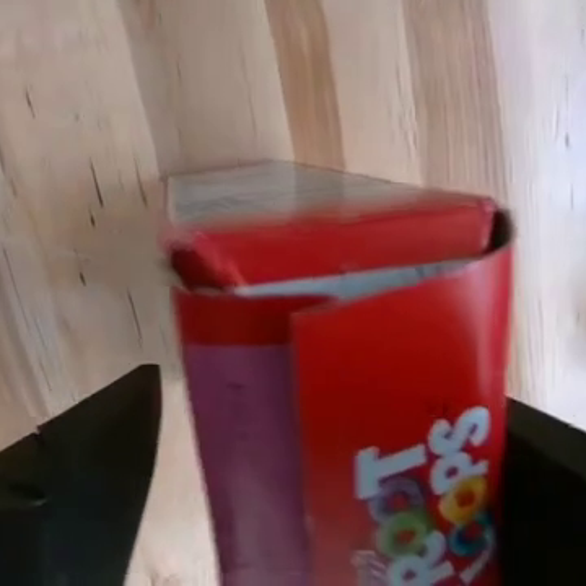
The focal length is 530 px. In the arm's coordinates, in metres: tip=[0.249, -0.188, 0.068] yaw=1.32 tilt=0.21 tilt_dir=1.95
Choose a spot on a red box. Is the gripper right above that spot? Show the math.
Red box: pixel (367, 425)
Going straight down, the gripper lands at: (296, 383)
Offset right in the picture ≈ -0.003 m
Offset up in the picture ≈ 0.013 m (measured in the arm's xy plane; from this camera angle, the point appears below the landing spot)
Picture right, in the arm's axes = (cos(yaw), sin(yaw)) = (cos(1.32), sin(1.32)) = (0.248, 0.969)
Picture up, in the arm's axes = (-sin(yaw), cos(yaw)) = (-0.969, 0.248)
Move = offset right · picture right + offset up · picture up = -0.003 · (0.248, 0.969) + 0.013 · (-0.969, 0.248) = (-0.013, 0.000) m
Target = tip + move = (0.249, -0.188) + (-0.013, 0.000) = (0.236, -0.188) m
Distance to move = √((-0.013)² + 0.000²) = 0.013 m
Lined up (within 0.02 m)? 0.013 < 0.02, so yes
